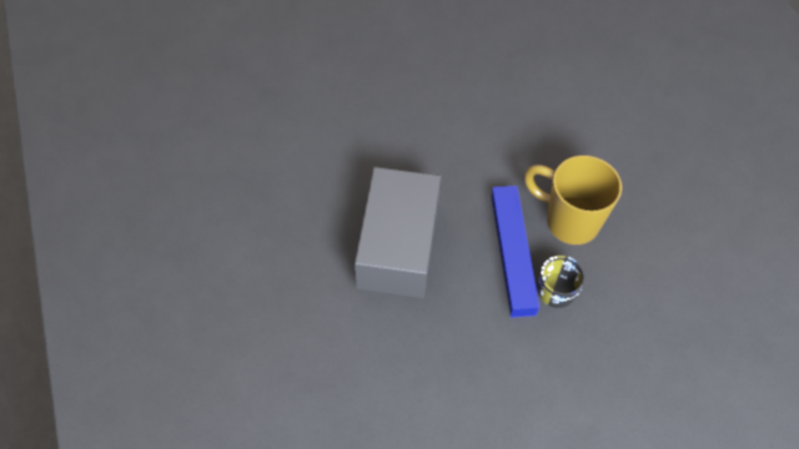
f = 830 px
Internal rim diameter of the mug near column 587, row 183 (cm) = 6.9
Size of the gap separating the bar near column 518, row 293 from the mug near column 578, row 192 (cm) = 1.1
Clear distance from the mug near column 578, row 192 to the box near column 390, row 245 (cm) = 9.6
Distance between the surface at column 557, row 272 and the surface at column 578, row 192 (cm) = 10.4
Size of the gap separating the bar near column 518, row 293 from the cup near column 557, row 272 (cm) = 0.5
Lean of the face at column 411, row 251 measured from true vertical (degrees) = 90
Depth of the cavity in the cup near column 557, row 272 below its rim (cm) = 3.4
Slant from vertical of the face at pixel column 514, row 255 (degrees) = 90
